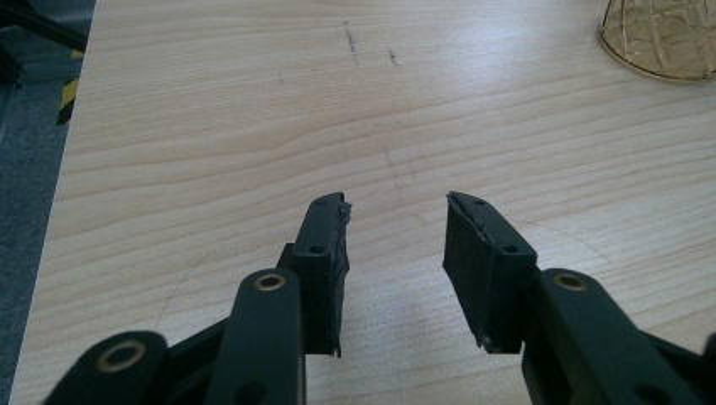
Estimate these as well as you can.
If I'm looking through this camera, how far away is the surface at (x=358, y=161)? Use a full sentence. The surface at (x=358, y=161) appears at a camera distance of 17.2 cm.
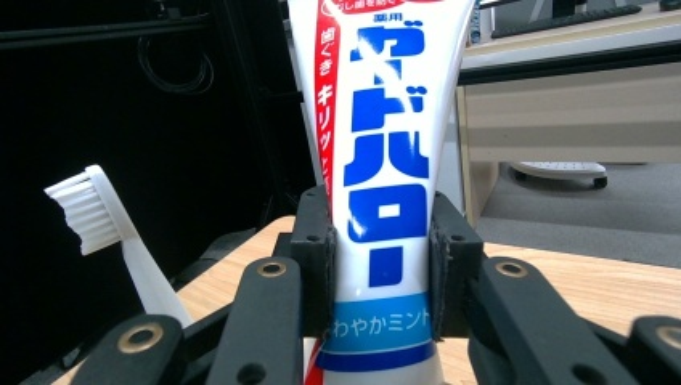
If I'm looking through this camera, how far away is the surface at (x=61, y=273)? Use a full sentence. The surface at (x=61, y=273) appears at a camera distance of 105.9 cm.
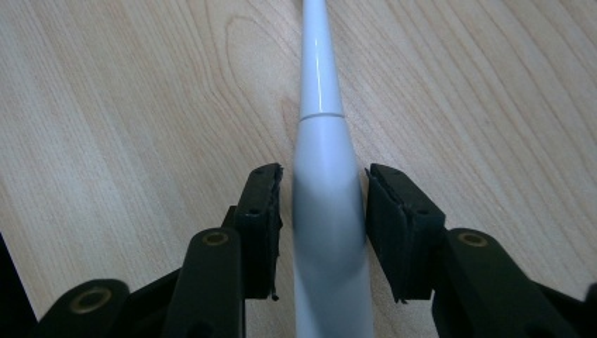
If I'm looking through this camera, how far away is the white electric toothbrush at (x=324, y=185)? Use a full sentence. The white electric toothbrush at (x=324, y=185) appears at a camera distance of 8.6 cm.
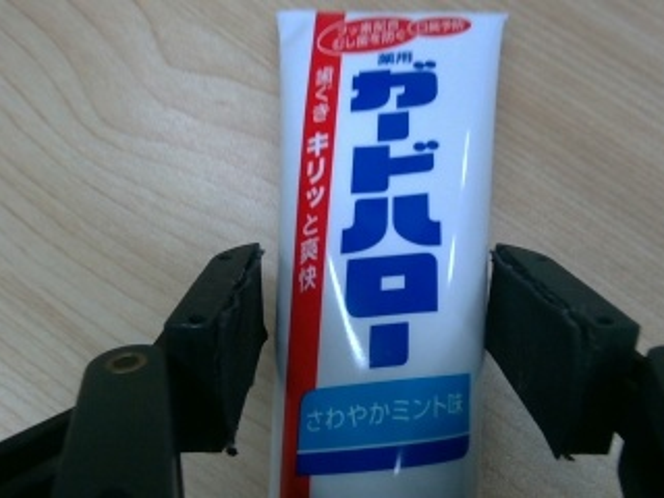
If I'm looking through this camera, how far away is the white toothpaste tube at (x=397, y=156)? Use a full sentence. The white toothpaste tube at (x=397, y=156) appears at a camera distance of 9.6 cm.
